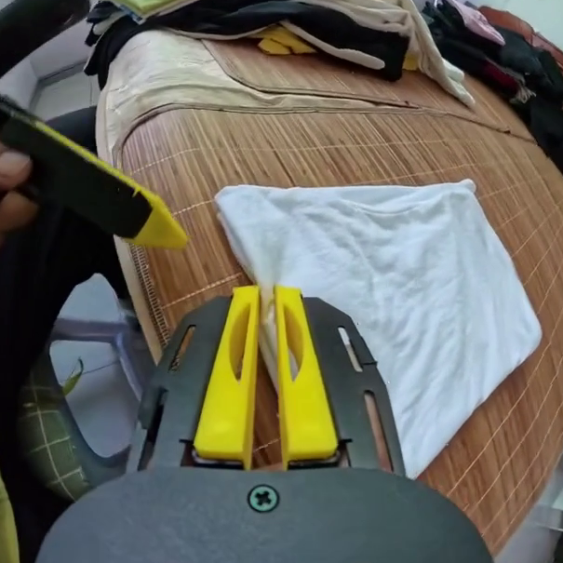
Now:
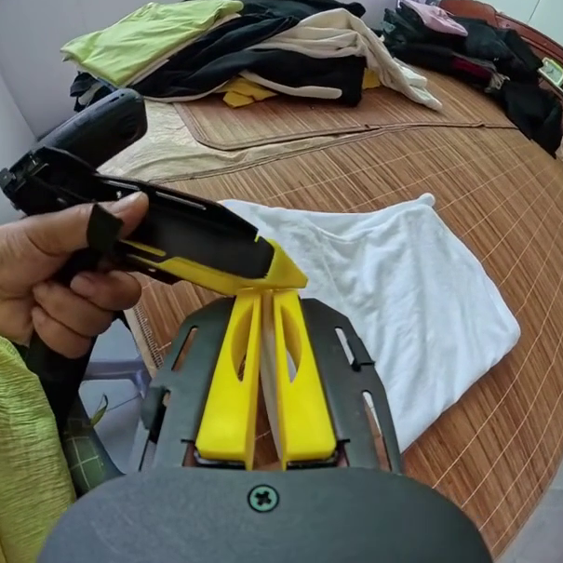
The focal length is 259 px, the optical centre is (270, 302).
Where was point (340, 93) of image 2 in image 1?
[382, 65]
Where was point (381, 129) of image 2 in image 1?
[420, 109]
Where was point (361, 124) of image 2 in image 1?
[401, 99]
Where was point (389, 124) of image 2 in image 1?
[427, 106]
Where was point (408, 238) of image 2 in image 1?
[452, 221]
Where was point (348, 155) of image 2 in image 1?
[389, 125]
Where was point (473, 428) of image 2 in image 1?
[490, 430]
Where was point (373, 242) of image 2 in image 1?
[419, 218]
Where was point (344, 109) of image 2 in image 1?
[384, 82]
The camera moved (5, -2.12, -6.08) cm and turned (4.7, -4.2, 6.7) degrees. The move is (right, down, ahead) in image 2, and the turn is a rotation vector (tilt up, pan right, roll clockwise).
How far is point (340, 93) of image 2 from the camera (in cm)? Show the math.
Same point in image 1: (382, 65)
Lens distortion: too large to triangulate
Depth ≈ 46.5 cm
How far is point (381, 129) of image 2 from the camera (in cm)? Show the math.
Same point in image 1: (420, 109)
Lens distortion: too large to triangulate
Depth ≈ 47.3 cm
